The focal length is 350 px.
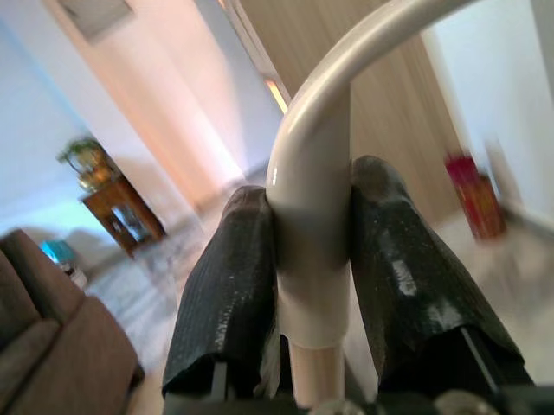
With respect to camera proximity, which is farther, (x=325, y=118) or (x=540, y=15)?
(x=540, y=15)

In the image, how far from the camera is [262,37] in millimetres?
1020

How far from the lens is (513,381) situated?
0.082m

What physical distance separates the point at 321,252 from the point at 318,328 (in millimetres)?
30

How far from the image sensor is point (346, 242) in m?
0.089

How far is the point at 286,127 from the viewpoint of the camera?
73mm

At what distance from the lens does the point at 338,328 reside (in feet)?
0.349

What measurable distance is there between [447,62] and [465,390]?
3.763 ft

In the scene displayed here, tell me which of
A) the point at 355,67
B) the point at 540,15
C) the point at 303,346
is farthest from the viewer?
the point at 540,15

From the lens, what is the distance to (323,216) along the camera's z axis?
8.2cm

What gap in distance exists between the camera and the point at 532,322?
85.7cm

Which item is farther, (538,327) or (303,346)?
(538,327)

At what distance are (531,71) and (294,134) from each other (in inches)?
37.74

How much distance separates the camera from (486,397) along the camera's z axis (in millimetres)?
85

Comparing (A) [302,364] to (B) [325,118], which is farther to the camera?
(A) [302,364]

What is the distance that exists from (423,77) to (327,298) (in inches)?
46.66

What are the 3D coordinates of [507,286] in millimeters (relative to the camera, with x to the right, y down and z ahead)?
(639, 235, 969)

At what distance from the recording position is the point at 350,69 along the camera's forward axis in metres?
0.064

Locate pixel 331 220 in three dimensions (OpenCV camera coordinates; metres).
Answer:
(0.013, 0.004, 0.083)

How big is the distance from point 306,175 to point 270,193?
11mm

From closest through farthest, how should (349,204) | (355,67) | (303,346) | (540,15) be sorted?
1. (355,67)
2. (349,204)
3. (303,346)
4. (540,15)

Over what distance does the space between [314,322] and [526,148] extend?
1.032m

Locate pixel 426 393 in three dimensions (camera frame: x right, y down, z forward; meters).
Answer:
(0.039, 0.050, 0.092)
